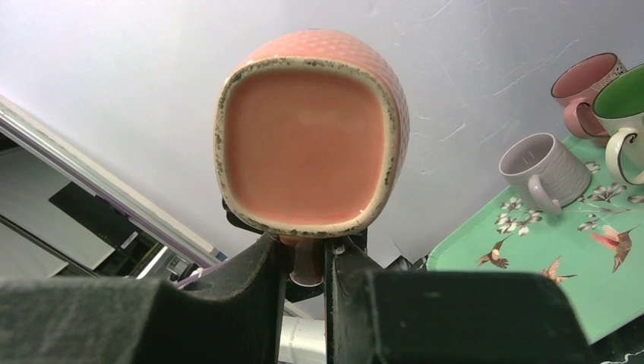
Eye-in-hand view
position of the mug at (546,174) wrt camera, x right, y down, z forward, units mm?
(327, -17, 476)
